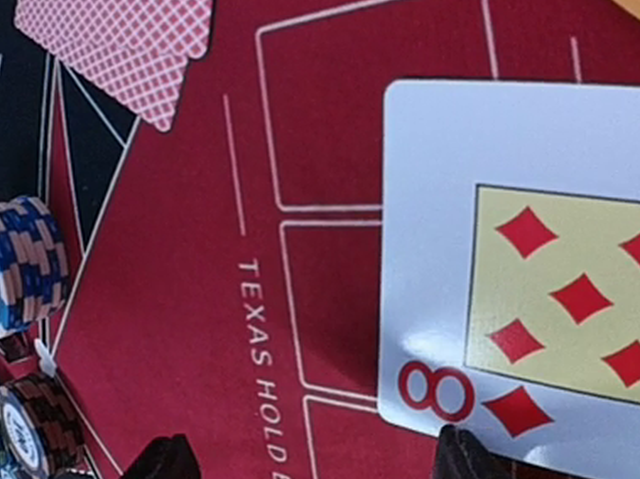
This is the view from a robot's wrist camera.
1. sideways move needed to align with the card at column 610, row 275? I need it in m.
The left/right gap between the gripper fingers and the card at column 610, row 275 measures 0.043m to the right.
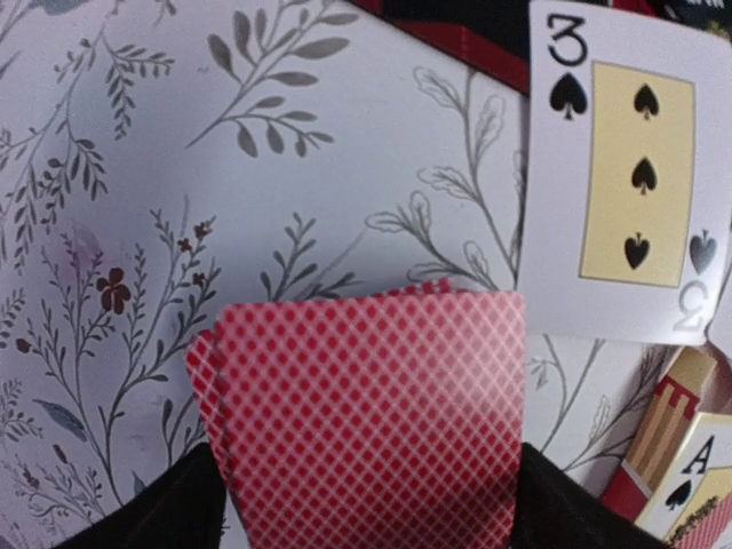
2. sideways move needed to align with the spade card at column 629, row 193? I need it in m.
The left/right gap between the gripper fingers and the spade card at column 629, row 193 measures 0.066m to the right.
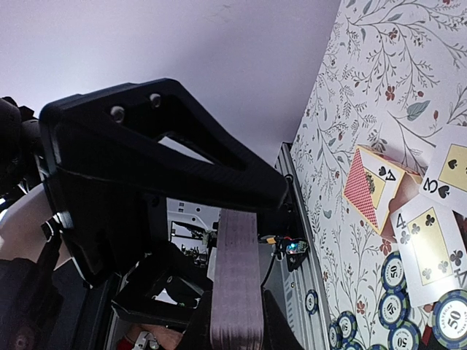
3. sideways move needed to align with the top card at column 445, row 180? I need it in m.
The left/right gap between the gripper fingers and the top card at column 445, row 180 measures 0.160m to the right.
